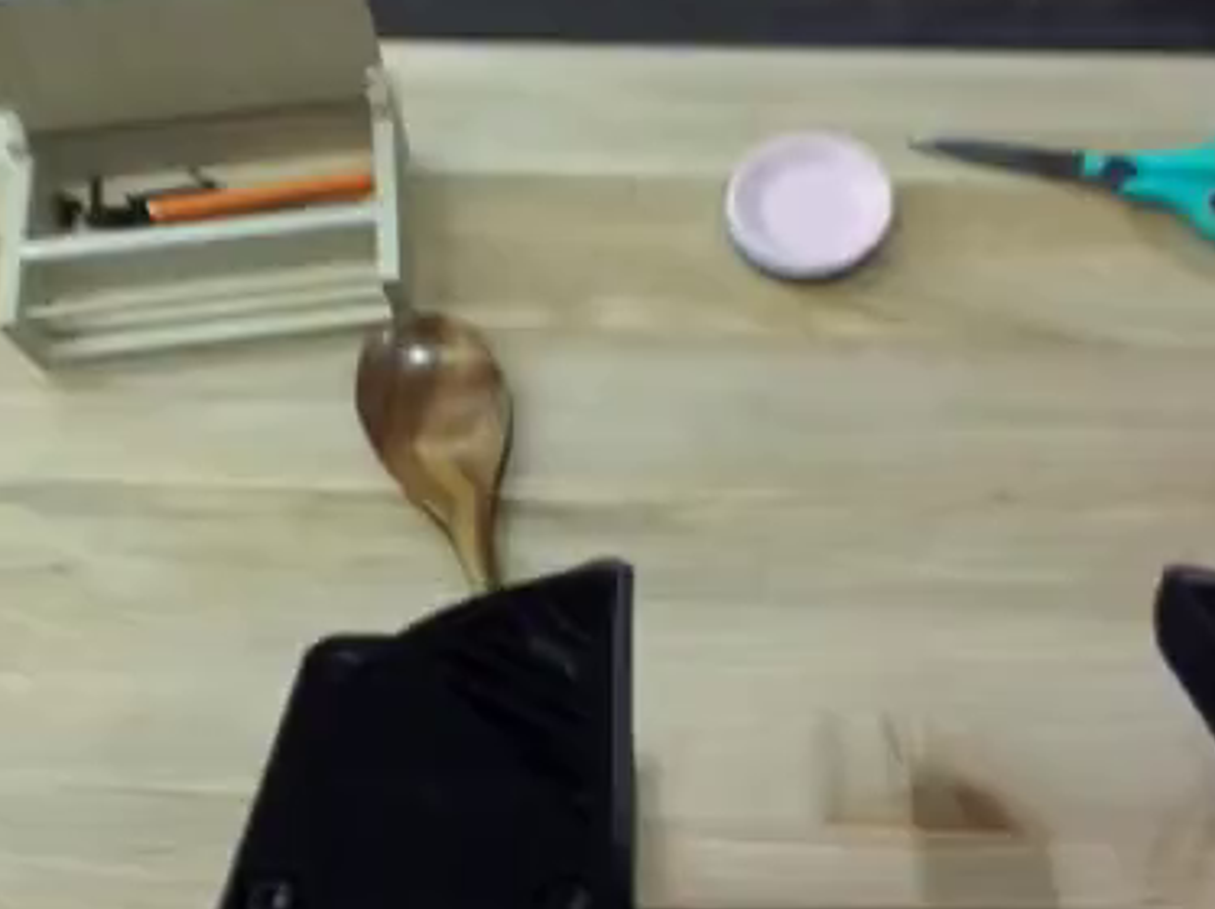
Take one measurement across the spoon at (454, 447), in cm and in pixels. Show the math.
Actual size ≈ 5.9 cm
Edge pixels: (399, 479), (512, 415)
Size in the image = sqrt((512 - 399)^2 + (479 - 415)^2) = 130 px
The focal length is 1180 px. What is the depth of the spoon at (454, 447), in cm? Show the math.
Depth = focal length * actual size / size in the image = 1180 * 5.9 / 130 = 53.6 cm
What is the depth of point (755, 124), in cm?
62.2
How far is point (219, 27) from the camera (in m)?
0.538
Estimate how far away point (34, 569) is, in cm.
53.4
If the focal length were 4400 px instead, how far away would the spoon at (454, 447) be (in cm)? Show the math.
Depth = focal length * actual size / size in the image = 4400 * 5.9 / 130 = 199.7 cm
